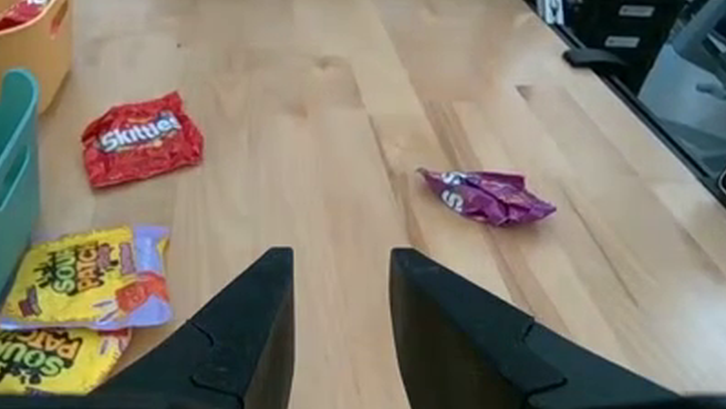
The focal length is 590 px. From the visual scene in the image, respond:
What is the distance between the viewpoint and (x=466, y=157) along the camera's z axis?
17.19 inches

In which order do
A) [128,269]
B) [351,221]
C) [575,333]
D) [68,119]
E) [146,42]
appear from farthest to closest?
[146,42], [68,119], [351,221], [575,333], [128,269]

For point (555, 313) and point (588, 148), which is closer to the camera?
point (555, 313)

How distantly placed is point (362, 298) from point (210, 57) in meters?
0.29

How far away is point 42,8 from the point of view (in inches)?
15.40

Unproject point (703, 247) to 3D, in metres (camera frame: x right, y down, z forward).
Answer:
(0.213, 0.026, 0.398)

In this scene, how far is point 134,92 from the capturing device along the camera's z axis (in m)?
0.44

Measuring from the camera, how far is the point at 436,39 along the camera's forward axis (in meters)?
0.59

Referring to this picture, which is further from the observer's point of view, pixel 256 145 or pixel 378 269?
pixel 256 145

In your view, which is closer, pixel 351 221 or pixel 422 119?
pixel 351 221

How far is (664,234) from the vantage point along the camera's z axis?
1.320 ft

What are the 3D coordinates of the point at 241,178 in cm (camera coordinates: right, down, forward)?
(-8.0, -1.8, 38.3)

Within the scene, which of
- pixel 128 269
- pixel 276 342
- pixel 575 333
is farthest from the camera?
pixel 575 333

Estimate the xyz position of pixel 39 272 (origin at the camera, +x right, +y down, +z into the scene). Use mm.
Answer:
(-163, 35, 284)

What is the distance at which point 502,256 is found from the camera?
0.36 m

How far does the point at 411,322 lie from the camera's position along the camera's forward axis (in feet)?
0.31

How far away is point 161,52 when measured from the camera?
49.7cm

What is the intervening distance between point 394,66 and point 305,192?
0.20 meters

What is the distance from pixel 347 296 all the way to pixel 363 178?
0.11m

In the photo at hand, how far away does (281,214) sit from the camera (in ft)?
1.19

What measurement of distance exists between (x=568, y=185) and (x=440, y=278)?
0.36 metres

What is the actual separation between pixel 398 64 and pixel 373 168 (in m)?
0.16

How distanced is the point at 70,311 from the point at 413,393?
8.97 inches
